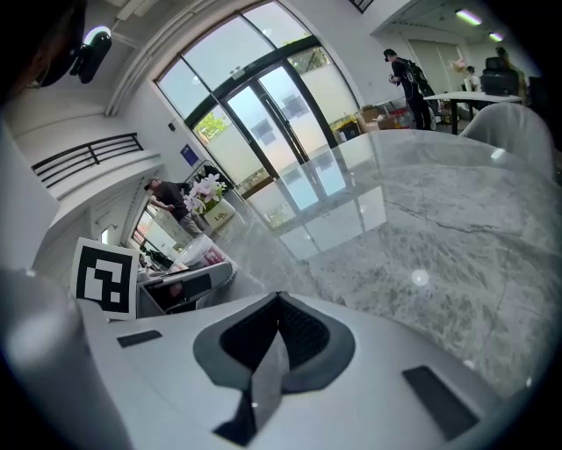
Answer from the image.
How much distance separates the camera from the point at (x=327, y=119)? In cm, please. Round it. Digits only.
229
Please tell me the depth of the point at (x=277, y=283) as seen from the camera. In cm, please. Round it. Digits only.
15
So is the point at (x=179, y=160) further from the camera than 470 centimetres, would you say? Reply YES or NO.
NO
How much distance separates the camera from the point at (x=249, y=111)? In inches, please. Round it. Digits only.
87
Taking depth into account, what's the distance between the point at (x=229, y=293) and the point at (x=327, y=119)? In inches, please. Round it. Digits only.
134
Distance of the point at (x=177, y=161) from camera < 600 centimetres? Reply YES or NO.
YES
